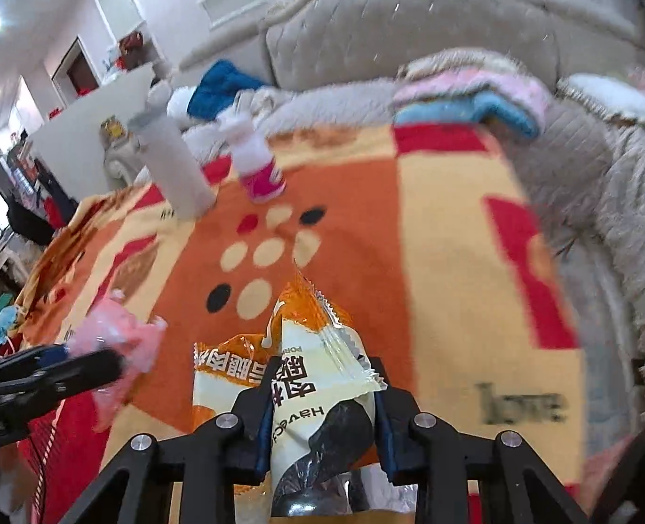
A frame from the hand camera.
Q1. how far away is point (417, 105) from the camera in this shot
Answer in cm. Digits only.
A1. 75.3

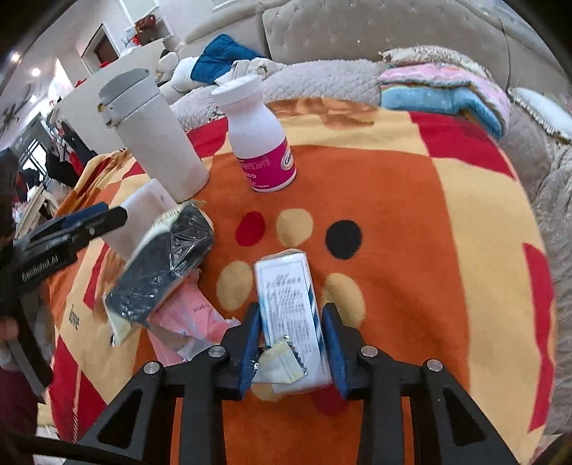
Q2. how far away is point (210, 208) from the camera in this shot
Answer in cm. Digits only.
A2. 21.5

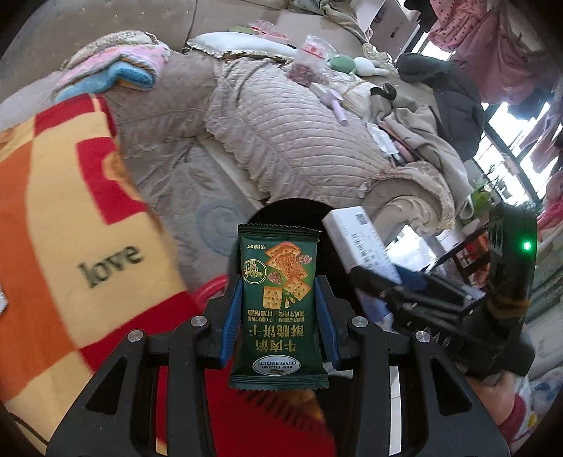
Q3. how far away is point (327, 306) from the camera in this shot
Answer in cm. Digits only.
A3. 9.0

